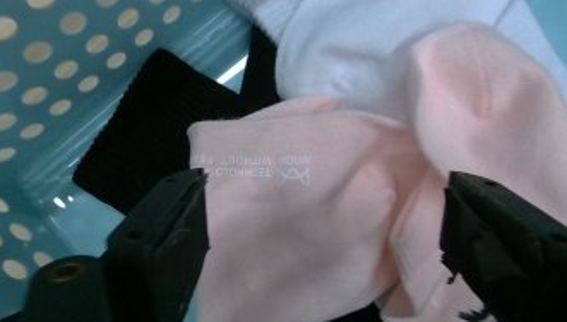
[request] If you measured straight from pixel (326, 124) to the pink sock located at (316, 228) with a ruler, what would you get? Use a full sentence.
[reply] The distance separating pixel (326, 124) and the pink sock located at (316, 228) is roughly 37 millimetres.
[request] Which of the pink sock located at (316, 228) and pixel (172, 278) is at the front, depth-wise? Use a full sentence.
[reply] Of pixel (172, 278) and the pink sock located at (316, 228), the one nearer the lens is pixel (172, 278).
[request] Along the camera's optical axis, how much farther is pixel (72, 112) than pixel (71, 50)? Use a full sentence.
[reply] From the viewpoint, pixel (72, 112) is farther than pixel (71, 50) by approximately 27 millimetres.
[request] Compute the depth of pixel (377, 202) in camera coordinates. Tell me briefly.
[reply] The image puts pixel (377, 202) at a depth of 133 millimetres.
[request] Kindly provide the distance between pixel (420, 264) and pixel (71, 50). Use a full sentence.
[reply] Pixel (71, 50) lies at a distance from pixel (420, 264) of about 150 millimetres.
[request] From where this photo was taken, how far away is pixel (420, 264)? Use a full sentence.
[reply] In this image, the depth of pixel (420, 264) is roughly 136 millimetres.
